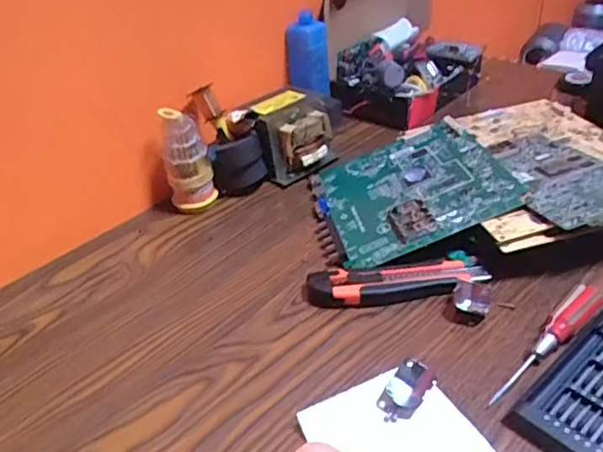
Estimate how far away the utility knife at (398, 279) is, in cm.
52.0
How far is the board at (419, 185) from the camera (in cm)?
62.4
